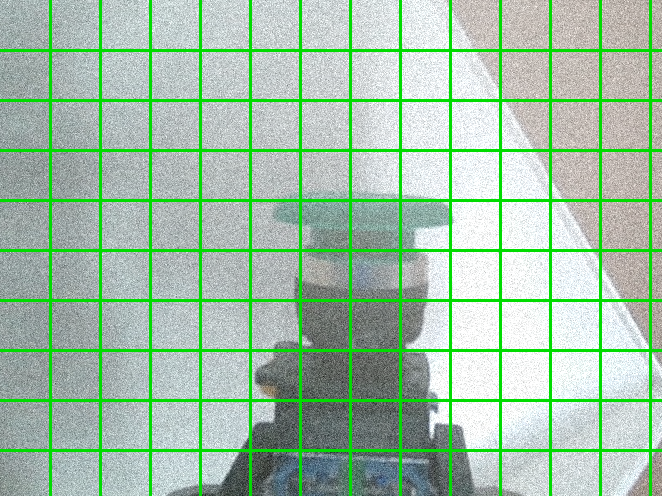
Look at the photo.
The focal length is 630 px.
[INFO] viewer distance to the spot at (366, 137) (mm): 257
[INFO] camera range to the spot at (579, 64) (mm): 280
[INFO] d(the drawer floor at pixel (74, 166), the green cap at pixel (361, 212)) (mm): 170
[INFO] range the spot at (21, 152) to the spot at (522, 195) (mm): 204
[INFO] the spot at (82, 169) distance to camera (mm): 260
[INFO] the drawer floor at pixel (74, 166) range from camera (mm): 260
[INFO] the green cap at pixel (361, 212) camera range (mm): 130
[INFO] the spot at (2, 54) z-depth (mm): 254
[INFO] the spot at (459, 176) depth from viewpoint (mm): 260
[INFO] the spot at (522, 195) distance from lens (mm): 264
